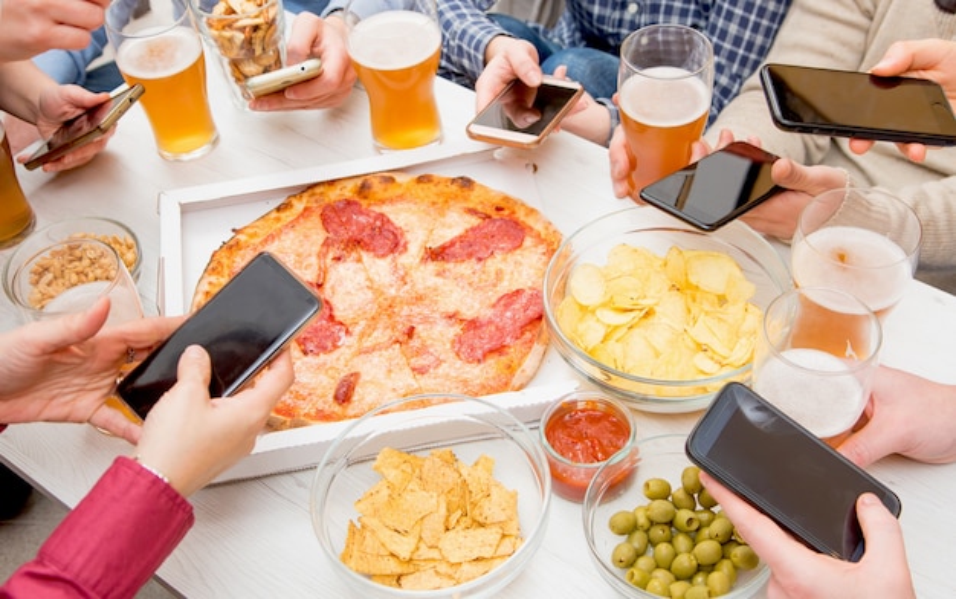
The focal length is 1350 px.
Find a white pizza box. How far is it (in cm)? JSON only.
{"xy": [258, 196], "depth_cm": 119.4}
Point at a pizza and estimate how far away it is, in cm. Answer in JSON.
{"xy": [403, 289], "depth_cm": 112.5}
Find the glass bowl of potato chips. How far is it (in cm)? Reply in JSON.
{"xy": [660, 304], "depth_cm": 103.4}
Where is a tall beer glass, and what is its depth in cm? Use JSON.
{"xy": [663, 98], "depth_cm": 111.2}
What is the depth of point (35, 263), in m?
1.08
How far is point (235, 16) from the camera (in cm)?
118.3
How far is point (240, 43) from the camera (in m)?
1.21
